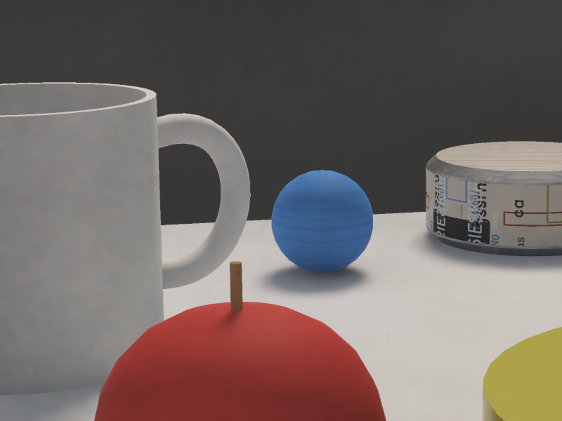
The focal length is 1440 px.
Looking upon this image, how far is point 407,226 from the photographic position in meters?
0.64

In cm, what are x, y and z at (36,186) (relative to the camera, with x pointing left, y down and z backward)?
(7.0, -0.7, -41.4)

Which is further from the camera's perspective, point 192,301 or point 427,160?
point 427,160

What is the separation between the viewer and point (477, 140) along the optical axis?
0.97m

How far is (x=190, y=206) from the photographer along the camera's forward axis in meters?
0.95

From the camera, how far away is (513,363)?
291mm

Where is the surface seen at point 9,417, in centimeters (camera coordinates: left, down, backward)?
(7.7, 5.8, -40.7)

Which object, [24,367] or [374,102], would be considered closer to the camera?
[24,367]

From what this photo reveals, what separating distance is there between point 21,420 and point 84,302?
0.136 feet

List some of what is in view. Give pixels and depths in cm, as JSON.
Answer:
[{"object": "mug", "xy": [93, 226], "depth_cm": 42.4}]

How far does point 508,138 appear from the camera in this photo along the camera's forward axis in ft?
3.21

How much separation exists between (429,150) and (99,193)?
22.37 inches

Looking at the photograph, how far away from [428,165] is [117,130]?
21.8 cm

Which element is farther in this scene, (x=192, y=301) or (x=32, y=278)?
(x=192, y=301)

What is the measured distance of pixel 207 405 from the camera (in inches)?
10.90

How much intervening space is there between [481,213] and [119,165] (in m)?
0.20

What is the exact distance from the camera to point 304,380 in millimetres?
282

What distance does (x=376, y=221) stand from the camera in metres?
0.66
